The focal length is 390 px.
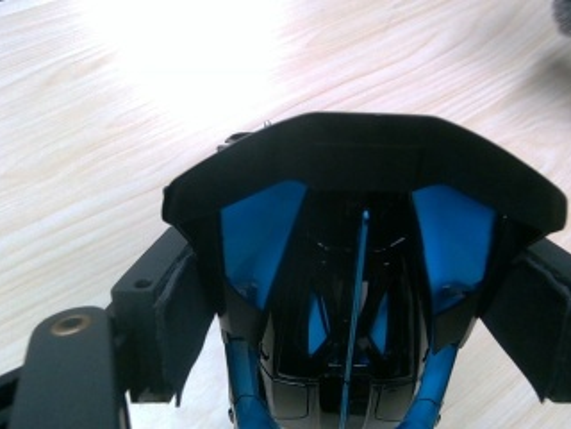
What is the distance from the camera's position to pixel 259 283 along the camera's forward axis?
8.1cm

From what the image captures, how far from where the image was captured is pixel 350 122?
0.060 meters

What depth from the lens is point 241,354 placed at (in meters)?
0.086

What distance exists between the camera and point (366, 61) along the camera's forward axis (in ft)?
1.008

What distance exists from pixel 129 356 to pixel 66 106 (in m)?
0.262

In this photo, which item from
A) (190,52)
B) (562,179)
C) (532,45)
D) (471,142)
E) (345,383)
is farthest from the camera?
(532,45)

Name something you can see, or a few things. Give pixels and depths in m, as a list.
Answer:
- black-and-blue plastic gadget (364,260): 0.079 m

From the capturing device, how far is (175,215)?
0.235ft

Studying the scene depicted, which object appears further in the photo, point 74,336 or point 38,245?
point 38,245

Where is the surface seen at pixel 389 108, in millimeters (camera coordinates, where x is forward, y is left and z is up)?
(284, -78, 79)

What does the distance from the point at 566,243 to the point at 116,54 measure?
0.344 meters

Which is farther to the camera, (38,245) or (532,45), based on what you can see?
(532,45)

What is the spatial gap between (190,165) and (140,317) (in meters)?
0.197

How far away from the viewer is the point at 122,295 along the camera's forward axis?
0.219ft

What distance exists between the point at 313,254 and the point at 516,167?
0.133 feet

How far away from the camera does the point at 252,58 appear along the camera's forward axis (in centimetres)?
30.4

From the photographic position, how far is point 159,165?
25.3 cm

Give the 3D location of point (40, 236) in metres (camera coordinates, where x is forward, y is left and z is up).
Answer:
(0.227, 0.141, -0.013)
